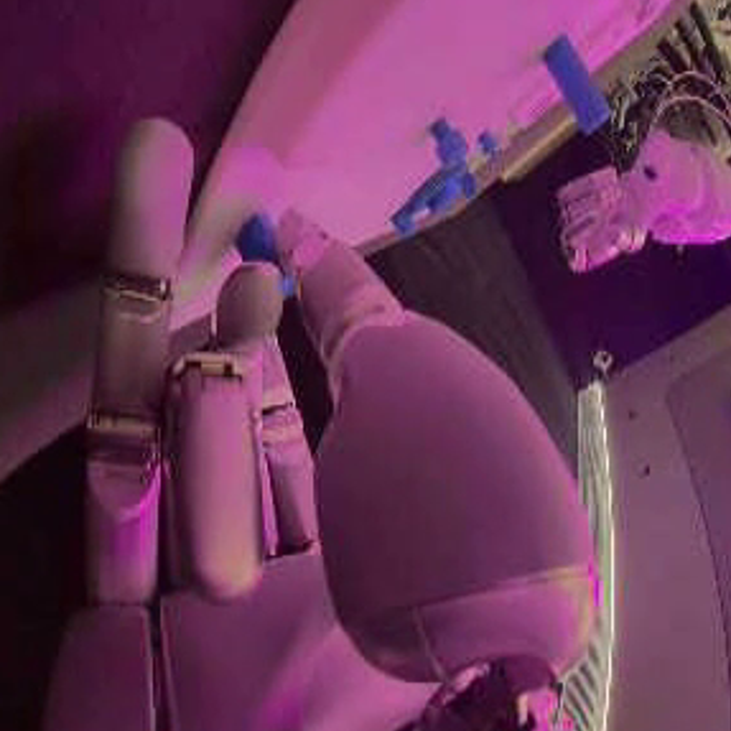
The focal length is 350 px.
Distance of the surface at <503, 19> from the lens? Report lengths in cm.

7.5 centimetres

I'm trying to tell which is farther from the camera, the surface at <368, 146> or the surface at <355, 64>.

The surface at <368, 146>

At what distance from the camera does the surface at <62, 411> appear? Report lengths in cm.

14.4 centimetres

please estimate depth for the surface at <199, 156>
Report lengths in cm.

8.1 centimetres

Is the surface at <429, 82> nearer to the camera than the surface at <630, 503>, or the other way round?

The surface at <429, 82>

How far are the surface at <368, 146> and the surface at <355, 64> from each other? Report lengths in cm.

4.1 centimetres

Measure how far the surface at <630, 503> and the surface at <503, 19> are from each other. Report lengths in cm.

242.1 centimetres

